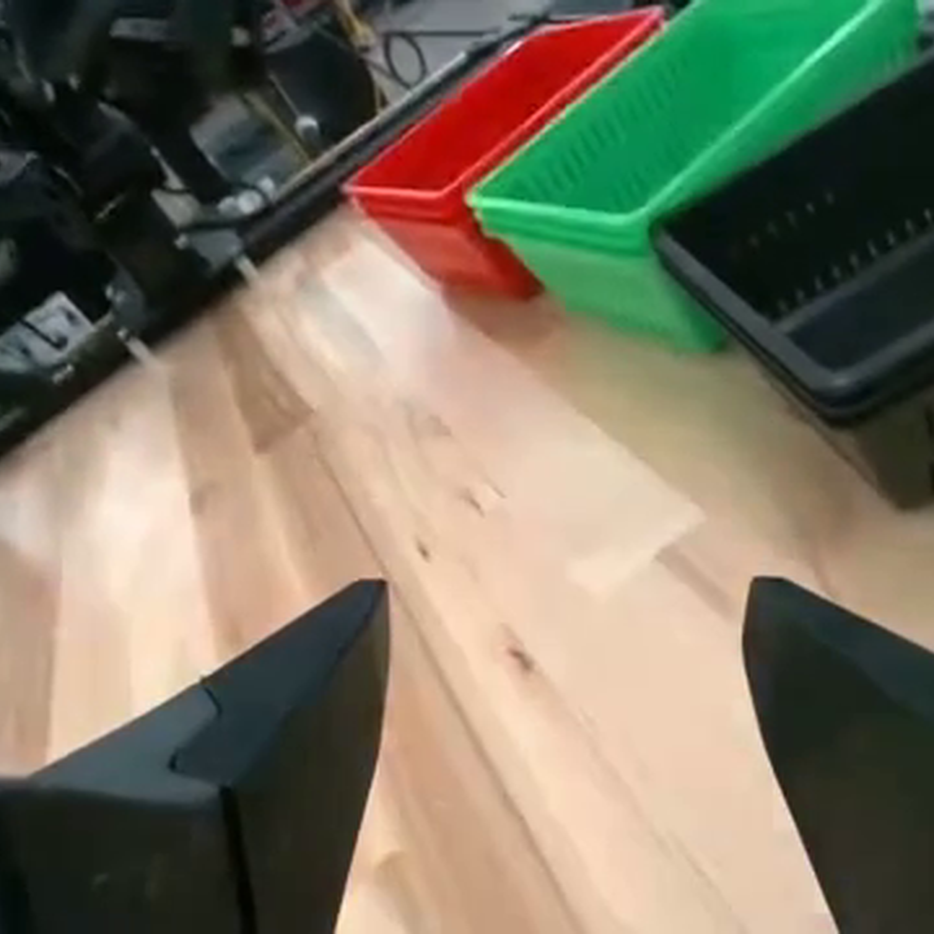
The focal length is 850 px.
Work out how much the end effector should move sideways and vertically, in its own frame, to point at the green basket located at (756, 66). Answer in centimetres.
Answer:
Right: 11.0 cm; up: 9.4 cm
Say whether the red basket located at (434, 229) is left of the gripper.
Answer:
Yes
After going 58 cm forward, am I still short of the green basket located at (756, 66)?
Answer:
No
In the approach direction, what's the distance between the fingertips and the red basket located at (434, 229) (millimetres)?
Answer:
337 mm
